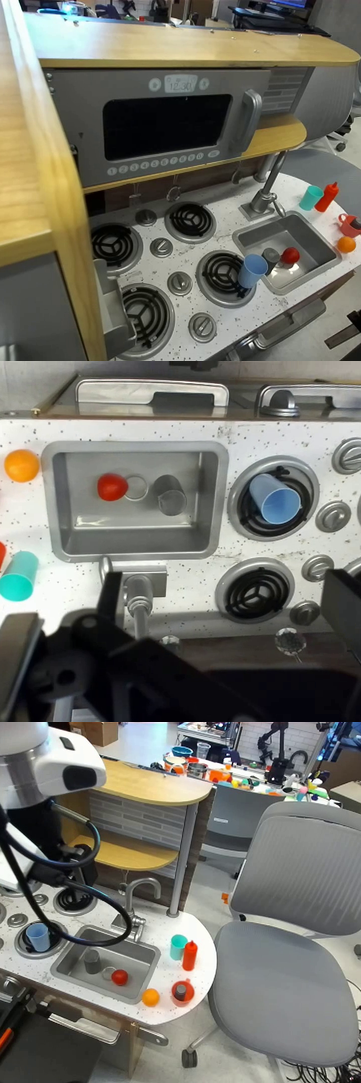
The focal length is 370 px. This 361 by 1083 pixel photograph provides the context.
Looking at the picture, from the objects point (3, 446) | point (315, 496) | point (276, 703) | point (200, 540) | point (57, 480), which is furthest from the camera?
point (200, 540)

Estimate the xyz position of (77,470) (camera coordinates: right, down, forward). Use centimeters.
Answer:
(-15.7, -10.8, 55.3)

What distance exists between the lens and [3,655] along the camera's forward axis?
0.095 meters

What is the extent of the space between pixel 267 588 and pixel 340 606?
1.576ft

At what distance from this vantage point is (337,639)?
2.108 feet

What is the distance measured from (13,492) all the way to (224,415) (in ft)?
0.997

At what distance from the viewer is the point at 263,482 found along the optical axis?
0.483 meters

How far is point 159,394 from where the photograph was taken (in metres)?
0.572

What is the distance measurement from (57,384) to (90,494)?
0.515m

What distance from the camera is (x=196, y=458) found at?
0.569m

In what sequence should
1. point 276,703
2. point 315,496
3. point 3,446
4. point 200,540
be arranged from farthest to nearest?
point 200,540 > point 315,496 > point 3,446 > point 276,703

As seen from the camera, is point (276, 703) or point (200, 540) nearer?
point (276, 703)

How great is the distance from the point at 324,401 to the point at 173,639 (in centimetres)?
43.8

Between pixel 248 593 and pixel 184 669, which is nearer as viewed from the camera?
pixel 184 669

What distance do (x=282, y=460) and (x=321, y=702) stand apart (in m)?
0.457

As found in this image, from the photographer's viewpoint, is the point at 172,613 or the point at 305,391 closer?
the point at 305,391

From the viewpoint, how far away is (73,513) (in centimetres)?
57.6

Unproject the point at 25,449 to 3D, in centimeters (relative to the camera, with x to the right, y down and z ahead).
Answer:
(-19.8, -11.9, 46.2)

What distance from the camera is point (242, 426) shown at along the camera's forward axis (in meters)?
0.486

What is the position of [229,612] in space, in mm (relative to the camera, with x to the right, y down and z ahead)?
(83, 121, 633)

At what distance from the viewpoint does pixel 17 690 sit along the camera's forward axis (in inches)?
3.29

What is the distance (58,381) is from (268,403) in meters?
0.619

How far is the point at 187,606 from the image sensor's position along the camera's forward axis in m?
0.627
